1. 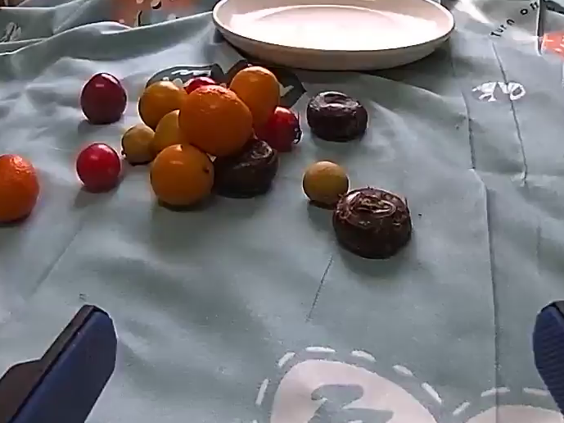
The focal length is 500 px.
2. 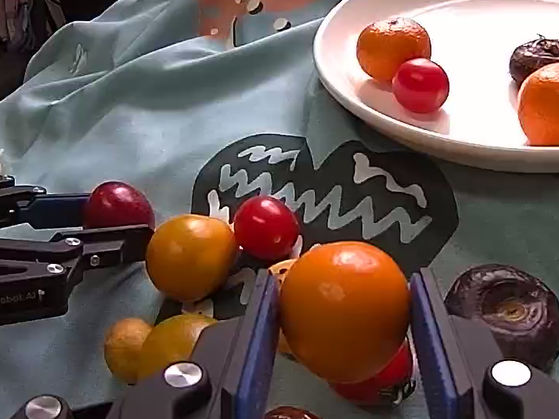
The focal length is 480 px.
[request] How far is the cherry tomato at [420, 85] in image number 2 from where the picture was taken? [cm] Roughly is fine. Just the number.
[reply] 25
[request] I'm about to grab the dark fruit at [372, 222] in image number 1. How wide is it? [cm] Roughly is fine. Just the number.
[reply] 4
